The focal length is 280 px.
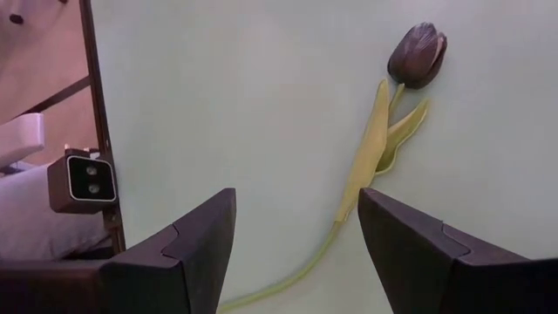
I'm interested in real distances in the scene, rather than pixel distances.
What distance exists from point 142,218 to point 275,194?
0.428 ft

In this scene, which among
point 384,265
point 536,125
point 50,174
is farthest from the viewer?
point 50,174

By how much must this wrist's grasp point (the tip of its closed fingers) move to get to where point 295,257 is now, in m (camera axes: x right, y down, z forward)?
(0.002, 0.058, 0.104)

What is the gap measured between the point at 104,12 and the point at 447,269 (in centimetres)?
43.8

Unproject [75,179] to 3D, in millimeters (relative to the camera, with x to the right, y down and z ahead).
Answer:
(-175, 21, 242)

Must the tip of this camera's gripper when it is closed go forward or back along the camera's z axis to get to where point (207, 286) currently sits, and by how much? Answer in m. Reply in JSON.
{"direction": "back", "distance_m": 0.037}

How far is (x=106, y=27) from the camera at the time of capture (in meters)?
0.344

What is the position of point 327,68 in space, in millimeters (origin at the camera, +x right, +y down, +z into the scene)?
(42, -74, 241)

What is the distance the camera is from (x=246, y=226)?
0.755ft

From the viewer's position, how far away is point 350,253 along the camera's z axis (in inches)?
7.94

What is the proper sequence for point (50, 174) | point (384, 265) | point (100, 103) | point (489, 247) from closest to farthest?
point (489, 247) < point (384, 265) < point (50, 174) < point (100, 103)

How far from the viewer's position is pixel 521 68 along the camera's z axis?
0.196m

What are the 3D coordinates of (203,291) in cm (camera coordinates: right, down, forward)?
(-1.8, 3.3, 6.9)

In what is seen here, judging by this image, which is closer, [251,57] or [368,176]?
[368,176]

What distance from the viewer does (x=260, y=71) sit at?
261mm

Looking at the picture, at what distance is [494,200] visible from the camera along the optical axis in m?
0.183

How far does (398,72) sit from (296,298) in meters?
0.178

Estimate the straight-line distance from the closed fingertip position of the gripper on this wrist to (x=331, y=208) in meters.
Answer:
0.110

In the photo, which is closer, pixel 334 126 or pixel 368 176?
pixel 368 176

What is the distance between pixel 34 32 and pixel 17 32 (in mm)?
181

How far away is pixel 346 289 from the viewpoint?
19.7cm

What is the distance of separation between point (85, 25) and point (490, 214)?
471 millimetres

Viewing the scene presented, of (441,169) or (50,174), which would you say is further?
(50,174)

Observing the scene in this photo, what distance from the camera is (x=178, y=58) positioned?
296 millimetres

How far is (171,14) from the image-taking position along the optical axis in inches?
12.41

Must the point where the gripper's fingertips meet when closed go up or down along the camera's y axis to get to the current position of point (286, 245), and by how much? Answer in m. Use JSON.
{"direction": "down", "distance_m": 0.050}

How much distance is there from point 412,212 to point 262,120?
0.179 meters
